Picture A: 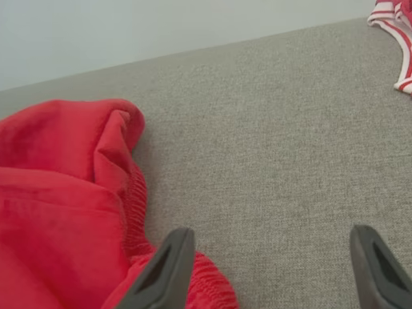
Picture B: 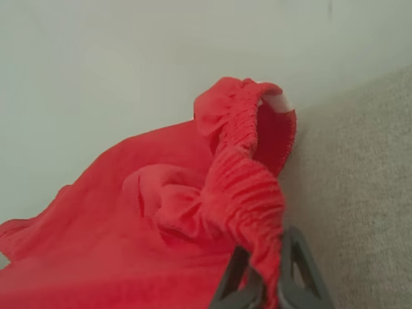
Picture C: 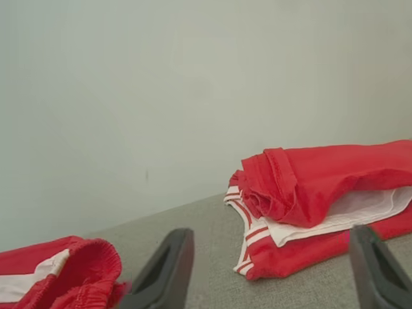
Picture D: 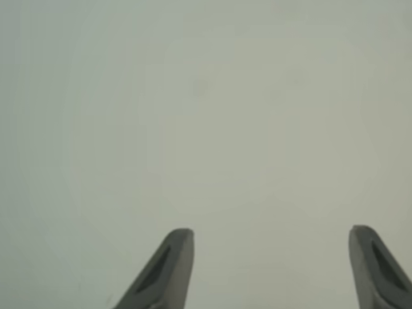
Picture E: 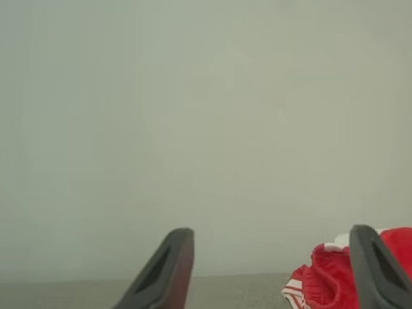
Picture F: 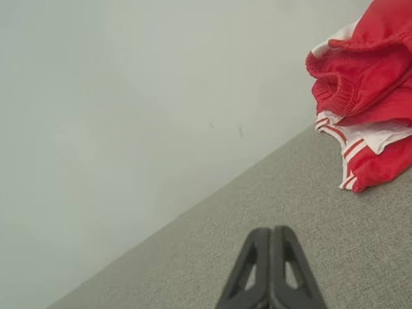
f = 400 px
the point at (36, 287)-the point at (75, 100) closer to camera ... the point at (75, 100)
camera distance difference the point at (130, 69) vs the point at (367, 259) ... 14.1 in
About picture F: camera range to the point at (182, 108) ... 23.2 in
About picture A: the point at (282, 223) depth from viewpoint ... 7.1 in
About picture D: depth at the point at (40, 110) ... 15.5 in
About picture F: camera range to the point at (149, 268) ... 16.2 in
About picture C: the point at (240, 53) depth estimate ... 20.9 in
